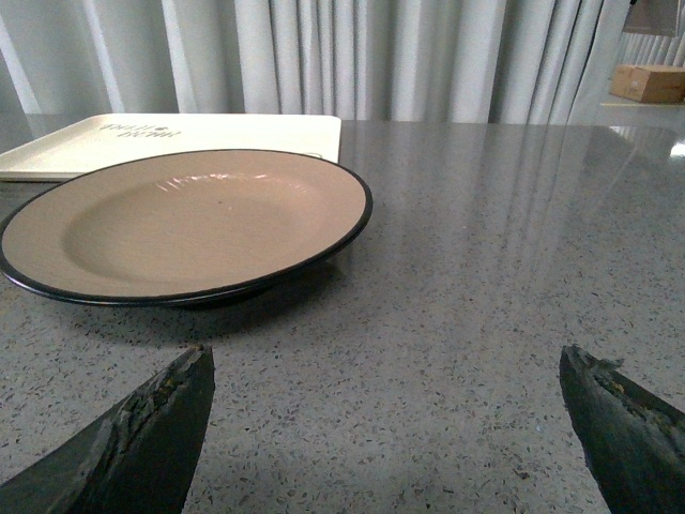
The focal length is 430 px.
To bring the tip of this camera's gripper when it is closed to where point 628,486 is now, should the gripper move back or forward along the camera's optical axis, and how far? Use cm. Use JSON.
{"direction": "back", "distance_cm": 2.2}

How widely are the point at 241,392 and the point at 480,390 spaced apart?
0.11 meters

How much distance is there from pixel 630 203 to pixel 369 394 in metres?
0.35

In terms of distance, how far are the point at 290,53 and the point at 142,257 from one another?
1.589 feet

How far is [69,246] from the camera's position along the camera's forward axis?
254mm

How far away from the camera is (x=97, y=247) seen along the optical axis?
0.891 feet

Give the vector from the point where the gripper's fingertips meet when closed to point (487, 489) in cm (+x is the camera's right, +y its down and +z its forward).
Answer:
(4.6, 6.2, 5.7)

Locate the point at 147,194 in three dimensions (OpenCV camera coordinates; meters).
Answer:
(-0.153, -0.053, 0.331)

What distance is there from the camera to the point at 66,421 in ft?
0.60

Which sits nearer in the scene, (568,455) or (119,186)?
(568,455)

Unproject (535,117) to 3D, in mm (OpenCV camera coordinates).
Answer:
(302, -227, 664)

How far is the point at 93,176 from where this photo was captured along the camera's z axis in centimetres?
31.7

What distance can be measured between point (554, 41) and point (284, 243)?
0.56m

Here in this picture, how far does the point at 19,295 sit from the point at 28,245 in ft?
0.17

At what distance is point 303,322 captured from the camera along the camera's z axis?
24.1 cm

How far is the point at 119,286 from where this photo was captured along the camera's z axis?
20.6 centimetres

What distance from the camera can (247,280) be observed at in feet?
0.65

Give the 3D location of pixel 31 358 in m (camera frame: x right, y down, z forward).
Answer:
(-0.160, 0.049, 0.216)

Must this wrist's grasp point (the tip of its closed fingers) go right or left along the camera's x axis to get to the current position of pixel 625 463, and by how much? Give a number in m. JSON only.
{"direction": "right", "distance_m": 0.045}

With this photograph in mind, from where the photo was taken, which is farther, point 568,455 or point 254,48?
point 254,48

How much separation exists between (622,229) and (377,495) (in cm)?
31.4

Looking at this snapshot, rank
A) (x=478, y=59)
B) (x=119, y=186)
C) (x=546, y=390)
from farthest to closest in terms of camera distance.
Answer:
(x=478, y=59)
(x=119, y=186)
(x=546, y=390)

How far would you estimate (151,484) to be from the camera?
7.5 centimetres

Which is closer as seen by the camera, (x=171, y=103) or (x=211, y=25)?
(x=211, y=25)

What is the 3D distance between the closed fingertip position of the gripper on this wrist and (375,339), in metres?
0.13

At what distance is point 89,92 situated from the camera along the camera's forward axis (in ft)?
2.39

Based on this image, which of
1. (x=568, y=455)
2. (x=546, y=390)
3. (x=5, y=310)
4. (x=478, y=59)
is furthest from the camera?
(x=478, y=59)
